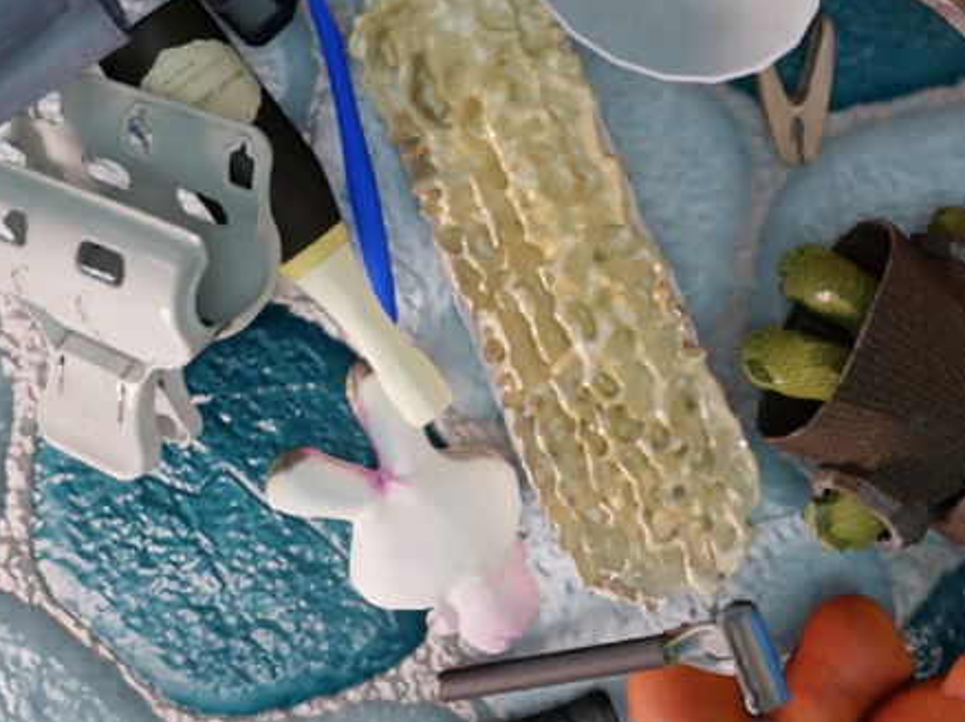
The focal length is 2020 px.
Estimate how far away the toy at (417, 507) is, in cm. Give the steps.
Edges: (280, 454), (531, 626)
Real size ≈ 11.7 cm
Apparent size = √((531 - 280)² + (626 - 454)²) = 304 px
Depth = focal length · real size / apparent size = 2020 · 11.7 / 304 = 77.7 cm
